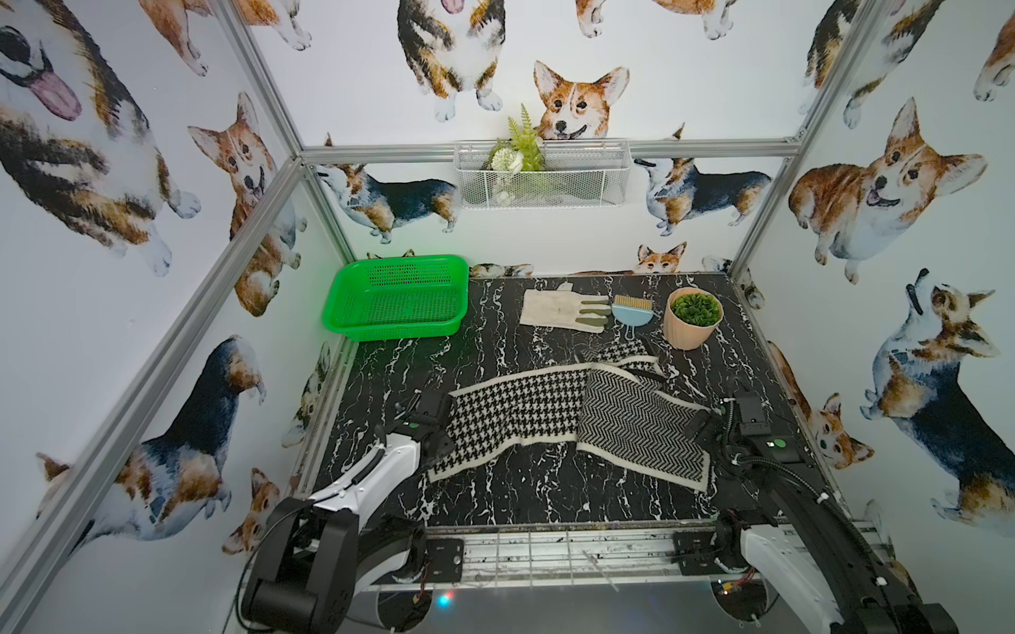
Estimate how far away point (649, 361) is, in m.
0.998
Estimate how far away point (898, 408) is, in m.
0.735
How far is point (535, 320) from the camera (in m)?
1.135
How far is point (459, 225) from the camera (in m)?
1.137
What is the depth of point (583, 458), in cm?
88.6
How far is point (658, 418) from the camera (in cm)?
92.2
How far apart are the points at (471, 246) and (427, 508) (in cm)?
72.2
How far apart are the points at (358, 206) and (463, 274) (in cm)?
33.4
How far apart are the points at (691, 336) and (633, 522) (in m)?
0.467
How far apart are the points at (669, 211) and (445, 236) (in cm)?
64.5
